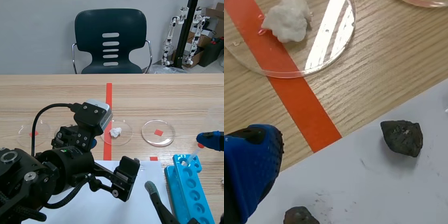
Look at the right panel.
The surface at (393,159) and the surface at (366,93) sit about 4.7 cm from each other.
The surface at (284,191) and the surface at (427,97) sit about 10.9 cm from each other.
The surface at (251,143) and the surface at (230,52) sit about 13.7 cm from each other.
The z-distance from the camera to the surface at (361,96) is 20.8 cm.
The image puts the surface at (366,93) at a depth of 20.9 cm.
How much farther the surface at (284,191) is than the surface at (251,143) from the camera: 9.0 cm.
